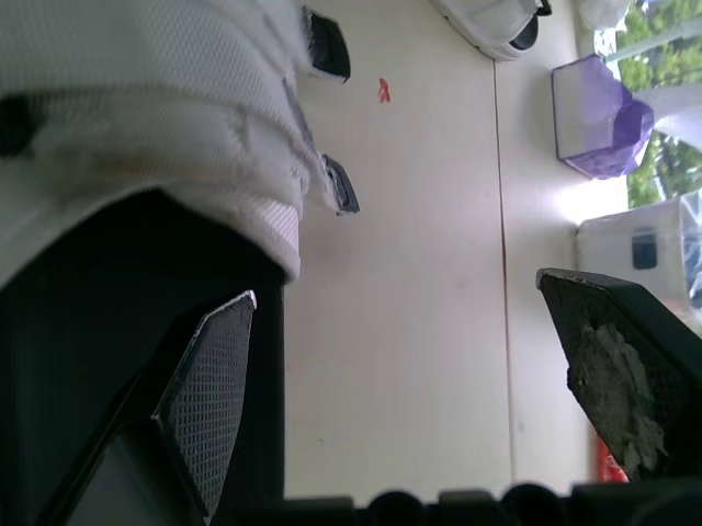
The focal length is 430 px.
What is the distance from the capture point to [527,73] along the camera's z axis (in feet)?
1.105

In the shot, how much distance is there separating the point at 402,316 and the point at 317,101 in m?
0.109

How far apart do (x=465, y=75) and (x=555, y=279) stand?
0.707ft

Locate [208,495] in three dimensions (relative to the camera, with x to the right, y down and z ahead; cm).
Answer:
(-2.3, 3.8, 7.1)

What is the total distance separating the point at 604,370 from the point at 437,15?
0.784 ft

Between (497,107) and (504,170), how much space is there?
0.044 m

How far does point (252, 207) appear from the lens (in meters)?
0.110

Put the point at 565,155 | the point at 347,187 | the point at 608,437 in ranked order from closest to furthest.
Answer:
the point at 608,437, the point at 347,187, the point at 565,155

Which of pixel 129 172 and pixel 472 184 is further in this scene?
pixel 472 184

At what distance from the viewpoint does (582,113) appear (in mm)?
358

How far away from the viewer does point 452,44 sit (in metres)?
0.256

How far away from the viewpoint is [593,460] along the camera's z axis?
0.402m

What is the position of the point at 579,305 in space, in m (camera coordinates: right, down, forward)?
(0.045, 0.007, 0.082)

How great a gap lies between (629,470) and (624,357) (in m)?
0.019

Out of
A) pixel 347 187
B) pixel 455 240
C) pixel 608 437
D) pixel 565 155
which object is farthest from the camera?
pixel 565 155

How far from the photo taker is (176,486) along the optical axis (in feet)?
0.211

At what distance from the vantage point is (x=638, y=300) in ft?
0.233

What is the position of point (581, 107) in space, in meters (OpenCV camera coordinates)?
(0.198, -0.139, 0.358)

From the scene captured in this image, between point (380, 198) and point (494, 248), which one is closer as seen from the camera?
point (380, 198)

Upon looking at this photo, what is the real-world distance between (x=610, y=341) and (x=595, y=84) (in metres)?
0.358

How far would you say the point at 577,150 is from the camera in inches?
14.59

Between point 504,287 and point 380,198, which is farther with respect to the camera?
point 504,287

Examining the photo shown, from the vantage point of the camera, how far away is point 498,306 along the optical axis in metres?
0.291
